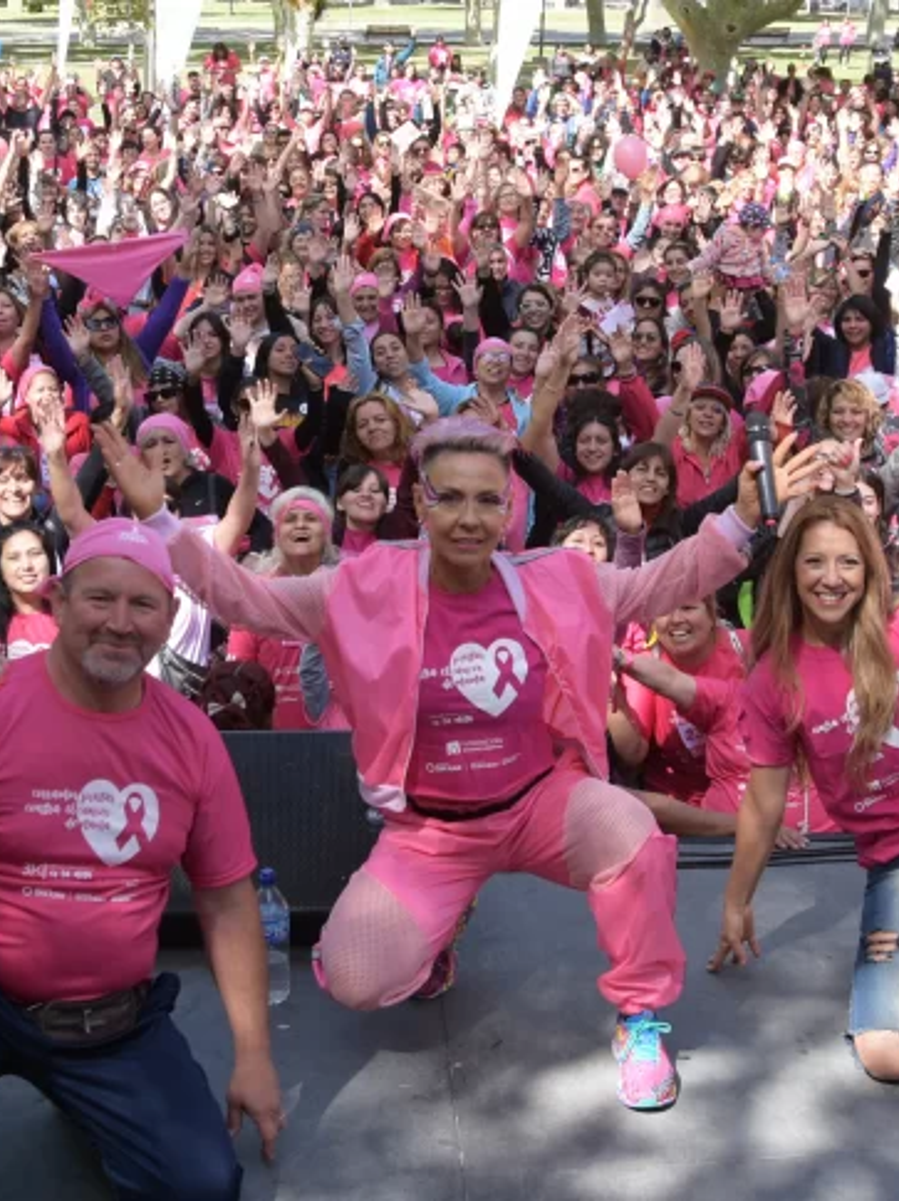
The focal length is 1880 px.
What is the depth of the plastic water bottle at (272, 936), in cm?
487.1
